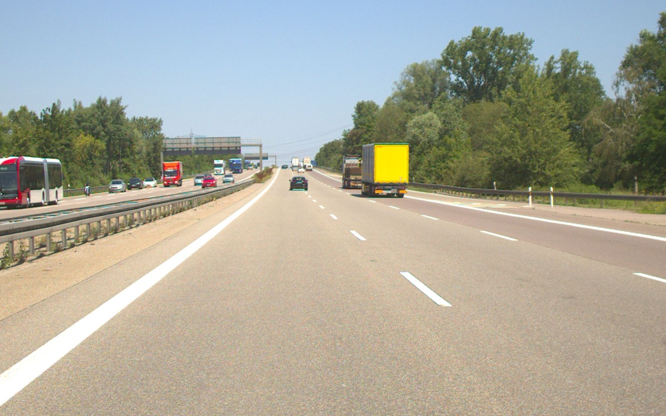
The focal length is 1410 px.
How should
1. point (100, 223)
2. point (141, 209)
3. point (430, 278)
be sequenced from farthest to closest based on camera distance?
1. point (141, 209)
2. point (100, 223)
3. point (430, 278)

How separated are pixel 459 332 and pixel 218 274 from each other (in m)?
8.46

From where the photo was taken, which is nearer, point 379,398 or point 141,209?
point 379,398

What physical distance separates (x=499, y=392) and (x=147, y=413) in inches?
100

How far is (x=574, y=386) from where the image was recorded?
10478mm

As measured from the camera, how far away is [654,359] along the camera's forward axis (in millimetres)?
12047

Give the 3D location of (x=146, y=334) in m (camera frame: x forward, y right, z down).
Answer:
(13.67, -1.81, 1.22)

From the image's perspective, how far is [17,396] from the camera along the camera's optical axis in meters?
9.81

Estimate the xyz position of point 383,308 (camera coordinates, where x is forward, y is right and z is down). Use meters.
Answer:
(16.66, 0.60, 1.18)

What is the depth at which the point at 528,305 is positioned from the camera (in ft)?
56.1

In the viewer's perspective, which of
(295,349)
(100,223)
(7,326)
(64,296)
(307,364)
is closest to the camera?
(307,364)

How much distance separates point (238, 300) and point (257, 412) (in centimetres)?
842

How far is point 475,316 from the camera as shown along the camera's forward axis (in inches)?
619

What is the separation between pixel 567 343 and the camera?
13.2m

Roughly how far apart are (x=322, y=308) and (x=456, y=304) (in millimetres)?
1702

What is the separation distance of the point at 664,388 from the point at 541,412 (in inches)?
62.0

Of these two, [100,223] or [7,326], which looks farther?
[100,223]

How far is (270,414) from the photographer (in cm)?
923

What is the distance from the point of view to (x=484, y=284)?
67.0 ft

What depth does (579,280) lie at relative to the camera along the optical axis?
21.4m

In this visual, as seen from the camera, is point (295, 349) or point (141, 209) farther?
point (141, 209)

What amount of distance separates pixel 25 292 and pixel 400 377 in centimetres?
882

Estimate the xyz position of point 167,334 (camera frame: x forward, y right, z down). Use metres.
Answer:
(13.68, -1.61, 1.22)
